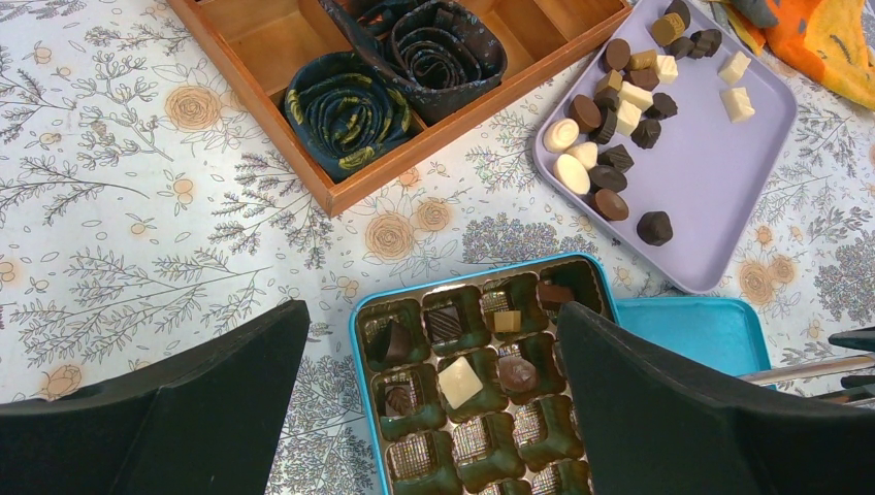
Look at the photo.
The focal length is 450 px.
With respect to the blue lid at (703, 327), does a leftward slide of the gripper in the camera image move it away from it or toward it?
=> away from it
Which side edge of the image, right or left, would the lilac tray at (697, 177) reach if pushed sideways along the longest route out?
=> left
